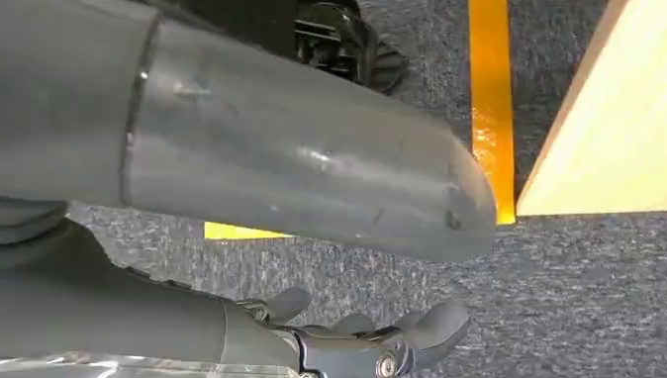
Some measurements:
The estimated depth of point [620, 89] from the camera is 241 mm.
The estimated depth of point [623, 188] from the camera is 467 mm.
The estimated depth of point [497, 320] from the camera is 629 mm.
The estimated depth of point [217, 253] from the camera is 787 mm.
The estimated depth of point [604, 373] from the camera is 580 mm.
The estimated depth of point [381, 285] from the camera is 692 mm.
